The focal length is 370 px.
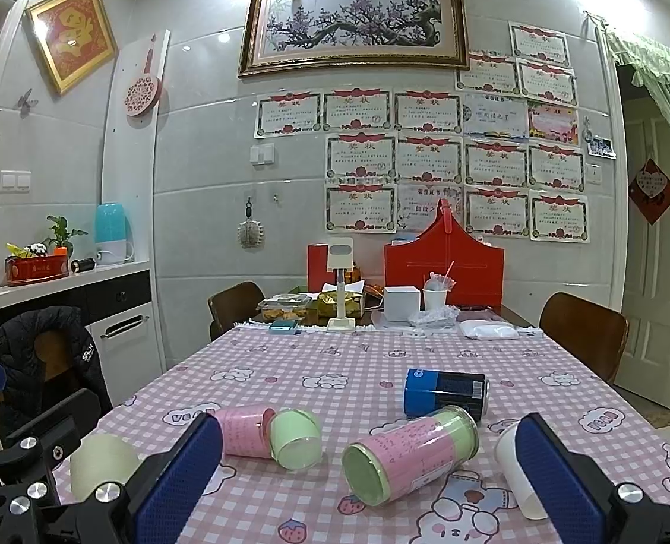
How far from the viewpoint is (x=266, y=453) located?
365 millimetres

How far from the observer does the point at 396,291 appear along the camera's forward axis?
3.372 feet

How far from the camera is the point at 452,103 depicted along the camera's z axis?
1324mm

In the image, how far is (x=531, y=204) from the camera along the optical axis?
1316mm

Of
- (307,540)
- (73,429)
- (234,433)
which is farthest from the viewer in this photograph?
(234,433)

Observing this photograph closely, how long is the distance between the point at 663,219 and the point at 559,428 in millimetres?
2134

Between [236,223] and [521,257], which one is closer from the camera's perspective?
[521,257]

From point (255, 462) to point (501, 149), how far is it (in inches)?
55.14

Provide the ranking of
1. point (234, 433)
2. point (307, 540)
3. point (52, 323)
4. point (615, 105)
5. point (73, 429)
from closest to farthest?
point (73, 429) < point (307, 540) < point (234, 433) < point (52, 323) < point (615, 105)

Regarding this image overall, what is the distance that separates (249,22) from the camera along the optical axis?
1.389m

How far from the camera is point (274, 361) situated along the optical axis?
71.8 centimetres

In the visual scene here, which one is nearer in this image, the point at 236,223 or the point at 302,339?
the point at 302,339

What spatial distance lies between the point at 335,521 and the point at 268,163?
55.06 inches

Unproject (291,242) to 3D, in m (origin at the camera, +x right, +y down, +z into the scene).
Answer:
(-0.175, -0.123, 1.490)

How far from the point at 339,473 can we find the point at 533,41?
5.766 ft

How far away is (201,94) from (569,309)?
1713mm

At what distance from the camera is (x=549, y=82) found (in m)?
1.236

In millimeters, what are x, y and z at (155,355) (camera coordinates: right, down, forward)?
(-872, 375, 1583)

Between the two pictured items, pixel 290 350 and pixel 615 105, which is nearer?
pixel 290 350

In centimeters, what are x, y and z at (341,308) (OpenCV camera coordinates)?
(1.6, 9.6, 96.9)

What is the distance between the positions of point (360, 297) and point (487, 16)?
1375 mm

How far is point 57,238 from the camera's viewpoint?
1.225 m

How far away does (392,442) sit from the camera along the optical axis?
30.6 centimetres
